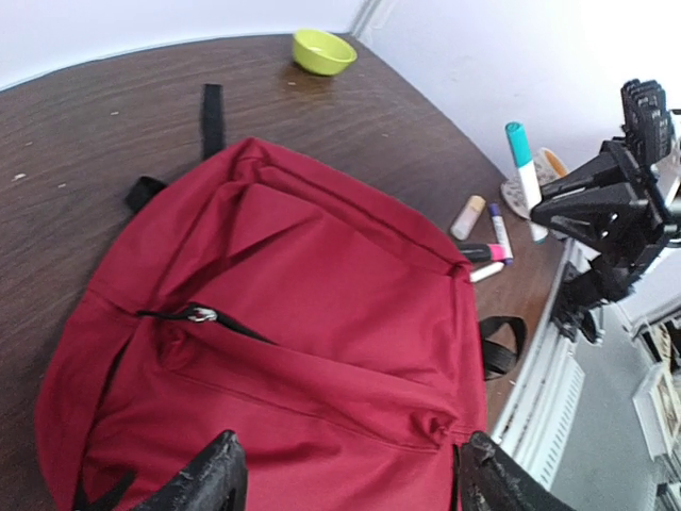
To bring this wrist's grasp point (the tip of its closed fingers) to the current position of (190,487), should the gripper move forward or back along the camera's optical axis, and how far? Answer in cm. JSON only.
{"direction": "back", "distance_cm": 3.1}

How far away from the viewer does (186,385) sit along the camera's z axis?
0.713 ft

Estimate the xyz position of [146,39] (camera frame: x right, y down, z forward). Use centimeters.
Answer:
(-31.7, -35.4, 42.1)

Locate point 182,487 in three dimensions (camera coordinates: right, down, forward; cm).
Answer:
(-3.6, 4.8, 6.2)

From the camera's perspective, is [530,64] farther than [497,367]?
Yes

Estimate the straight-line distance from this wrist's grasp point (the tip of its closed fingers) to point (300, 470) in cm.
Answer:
14.1

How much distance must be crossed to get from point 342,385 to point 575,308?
0.514m

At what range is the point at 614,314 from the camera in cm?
65.7

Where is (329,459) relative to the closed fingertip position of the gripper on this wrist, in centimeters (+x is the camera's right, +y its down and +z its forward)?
(-1.5, 7.8, 12.7)

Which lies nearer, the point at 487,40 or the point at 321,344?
the point at 321,344

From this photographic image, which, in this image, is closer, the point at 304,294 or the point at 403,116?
the point at 304,294

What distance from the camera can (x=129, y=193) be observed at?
0.304 meters

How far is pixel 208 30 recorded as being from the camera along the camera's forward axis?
19.46 inches

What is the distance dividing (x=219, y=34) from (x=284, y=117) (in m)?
0.253

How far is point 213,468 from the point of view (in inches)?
2.81

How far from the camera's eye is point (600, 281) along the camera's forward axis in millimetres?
500

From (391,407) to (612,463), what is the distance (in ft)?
1.638

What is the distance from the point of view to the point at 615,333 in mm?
618

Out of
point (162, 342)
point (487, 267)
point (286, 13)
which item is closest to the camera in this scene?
point (162, 342)

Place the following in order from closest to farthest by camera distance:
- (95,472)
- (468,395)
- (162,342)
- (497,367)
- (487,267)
(95,472) → (162,342) → (468,395) → (497,367) → (487,267)

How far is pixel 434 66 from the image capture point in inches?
28.75

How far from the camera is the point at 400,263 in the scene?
359mm

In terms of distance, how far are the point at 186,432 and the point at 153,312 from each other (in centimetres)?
8.4

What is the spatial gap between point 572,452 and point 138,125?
70.7cm

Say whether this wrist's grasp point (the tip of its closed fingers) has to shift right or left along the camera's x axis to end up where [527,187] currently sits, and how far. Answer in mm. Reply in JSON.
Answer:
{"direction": "right", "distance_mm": 119}

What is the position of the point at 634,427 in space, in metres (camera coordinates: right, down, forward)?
(0.557, 0.314, 0.500)

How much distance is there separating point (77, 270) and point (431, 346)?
12.57 inches
